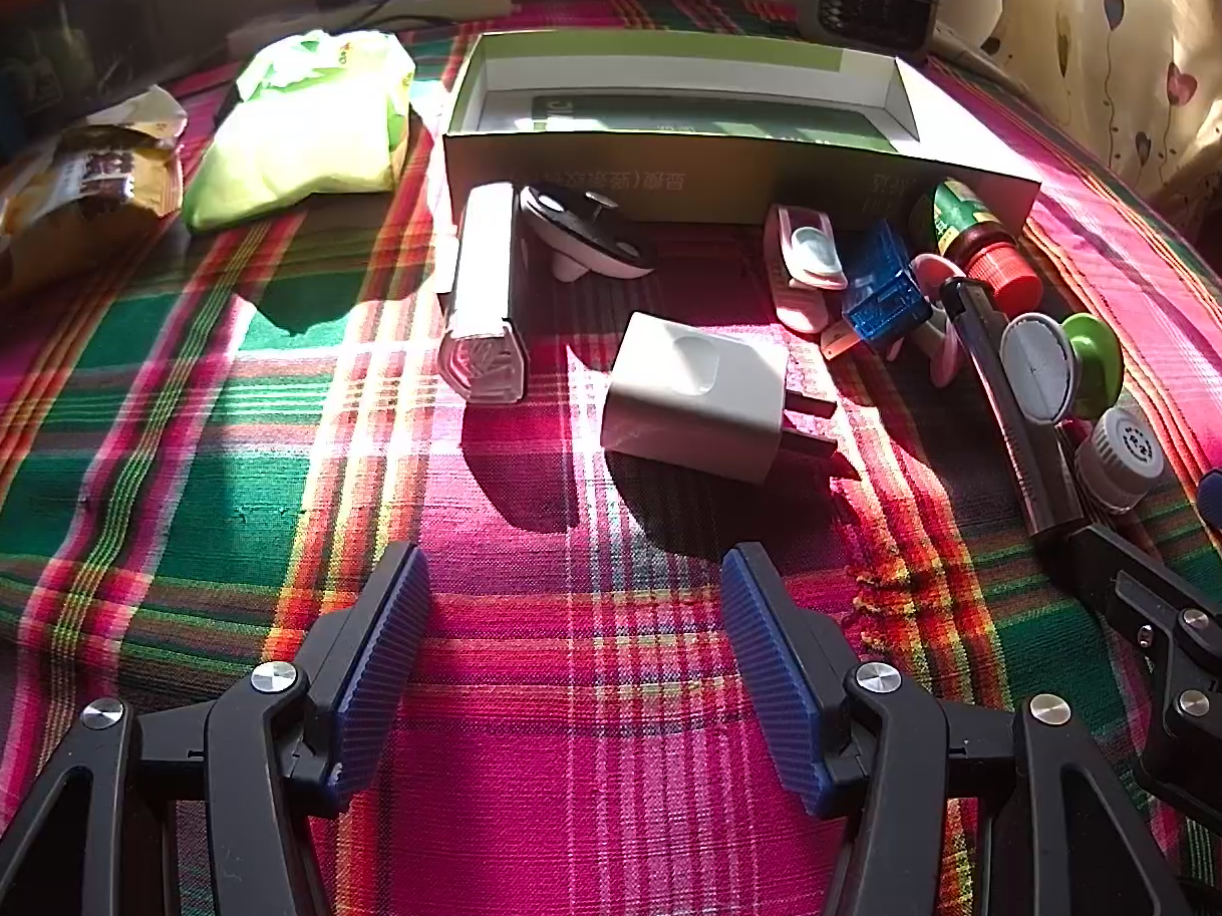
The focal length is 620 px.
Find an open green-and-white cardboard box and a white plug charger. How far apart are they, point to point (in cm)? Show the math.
Open green-and-white cardboard box: pixel (737, 178), depth ≈ 19.9 cm
White plug charger: pixel (692, 398), depth ≈ 13.2 cm
Difference across the image ≈ 8.2 cm
Depth difference = 19.9 - 13.2 = 6.7 cm
Total distance = sqrt(difference across the image^2 + depth difference^2) = sqrt(8.2^2 + 6.7^2) = 10.6 cm
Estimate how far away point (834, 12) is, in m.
0.386
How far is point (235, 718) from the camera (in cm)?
6.4
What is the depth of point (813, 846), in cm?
8.4
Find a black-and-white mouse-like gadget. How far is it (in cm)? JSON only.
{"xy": [587, 233], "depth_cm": 17.2}
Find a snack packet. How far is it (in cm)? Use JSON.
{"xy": [85, 198], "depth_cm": 19.4}
